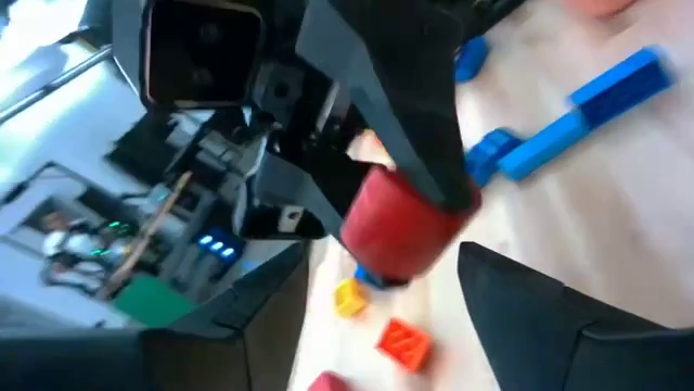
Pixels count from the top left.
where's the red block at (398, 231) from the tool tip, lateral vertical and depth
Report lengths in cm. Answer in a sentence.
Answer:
For the tool tip to get to the red block at (398, 231), move it 0.4cm right, 1.2cm up and 0.5cm back.
